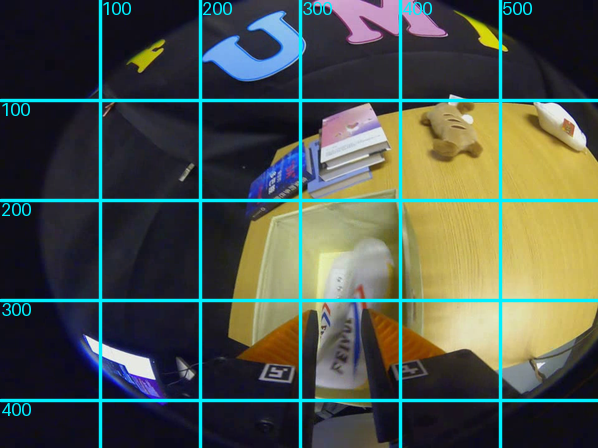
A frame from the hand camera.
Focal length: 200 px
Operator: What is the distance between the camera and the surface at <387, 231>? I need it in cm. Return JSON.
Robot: {"answer_cm": 28.9}
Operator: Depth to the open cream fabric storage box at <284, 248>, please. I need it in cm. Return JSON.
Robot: {"answer_cm": 29.9}
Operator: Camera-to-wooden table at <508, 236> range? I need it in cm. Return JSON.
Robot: {"answer_cm": 20.6}
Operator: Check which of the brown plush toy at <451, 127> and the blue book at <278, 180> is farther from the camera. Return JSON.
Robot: {"answer": "blue book"}
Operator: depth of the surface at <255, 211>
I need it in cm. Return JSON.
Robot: {"answer_cm": 61.2}
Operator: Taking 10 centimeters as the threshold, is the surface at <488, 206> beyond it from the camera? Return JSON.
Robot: {"answer": true}
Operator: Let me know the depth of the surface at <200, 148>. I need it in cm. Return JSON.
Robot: {"answer_cm": 82.8}
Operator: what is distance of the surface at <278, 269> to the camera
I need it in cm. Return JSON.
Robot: {"answer_cm": 27.5}
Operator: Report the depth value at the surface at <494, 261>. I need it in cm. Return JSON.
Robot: {"answer_cm": 21.0}
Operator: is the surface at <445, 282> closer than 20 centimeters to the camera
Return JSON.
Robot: {"answer": false}
